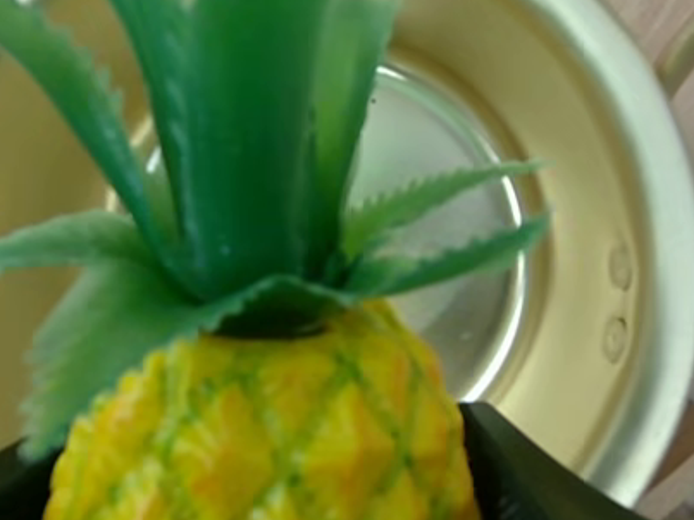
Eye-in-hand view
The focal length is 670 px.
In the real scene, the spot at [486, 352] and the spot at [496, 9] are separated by 10 centimeters, point to point.
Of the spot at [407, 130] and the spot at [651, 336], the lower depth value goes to the spot at [651, 336].
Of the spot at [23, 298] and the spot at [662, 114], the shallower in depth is the spot at [662, 114].
